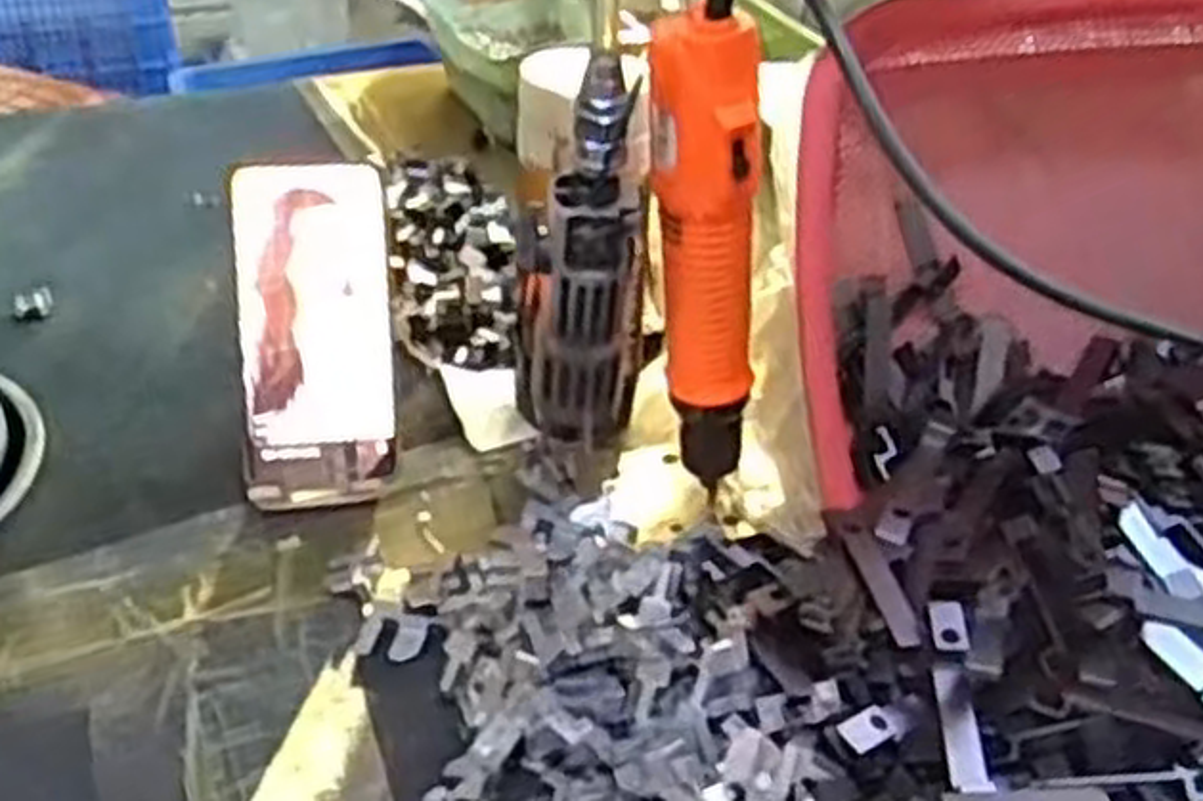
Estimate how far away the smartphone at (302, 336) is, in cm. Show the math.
Opposite edges: (304, 163), (322, 506)
Physical size across the view: about 17.3 cm
Size in the image = sqrt((322 - 304)^2 + (506 - 163)^2) = 343 px
Focal length: about 1380 px
Distance = focal length * physical size / size in the image = 1380 * 17.3 / 343 = 69.6 cm
